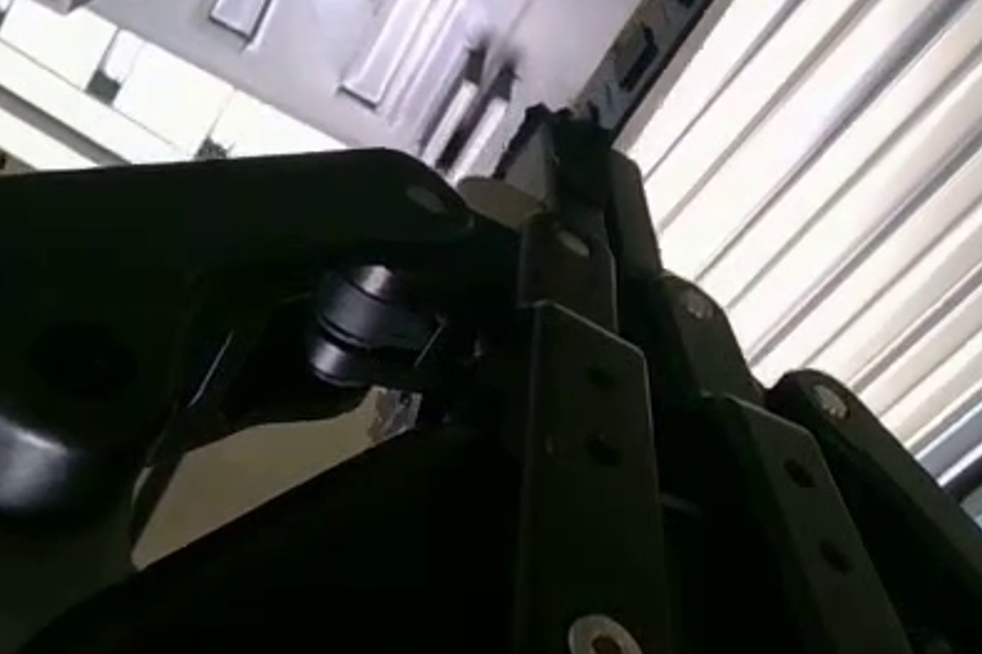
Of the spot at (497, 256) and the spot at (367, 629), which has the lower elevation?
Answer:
spot at (497, 256)
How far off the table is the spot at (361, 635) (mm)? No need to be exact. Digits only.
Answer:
247
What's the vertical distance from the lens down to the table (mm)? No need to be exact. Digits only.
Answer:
292
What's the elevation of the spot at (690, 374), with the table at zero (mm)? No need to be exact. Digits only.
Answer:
205
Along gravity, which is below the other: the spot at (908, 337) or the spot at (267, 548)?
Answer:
spot at (908, 337)
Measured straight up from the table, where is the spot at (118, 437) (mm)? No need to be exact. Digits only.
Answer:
240
